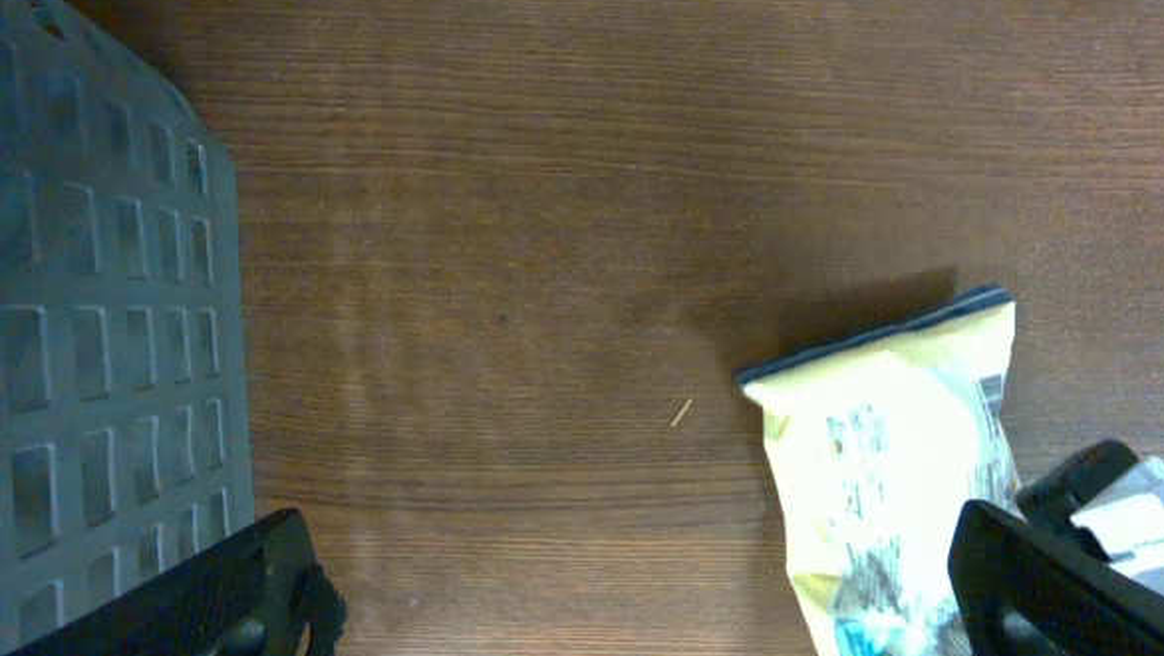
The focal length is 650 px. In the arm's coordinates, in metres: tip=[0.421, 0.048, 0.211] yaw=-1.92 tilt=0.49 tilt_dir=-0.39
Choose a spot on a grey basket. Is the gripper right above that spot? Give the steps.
Grey basket: at (126, 454)
Where the gripper would land: (625, 396)
Error right in the picture ≈ -0.170 m
Error up in the picture ≈ -0.012 m
Picture right, in the arm's axes = (cos(yaw), sin(yaw)) = (cos(-1.92), sin(-1.92)) = (-0.342, -0.940)
Picture up, in the arm's axes = (-sin(yaw), cos(yaw)) = (0.940, -0.342)
Move = error right × picture right + error up × picture up = -0.170 × (-0.342, -0.940) + (-0.012) × (0.940, -0.342) = (0.047, 0.164) m
New position = tip + move = (0.421, 0.048) + (0.047, 0.164) = (0.468, 0.212) m
Distance to move = √(0.047² + 0.164²) = 0.171 m
Lined up (within 0.02 m)? 0.171 ≥ 0.02, so no
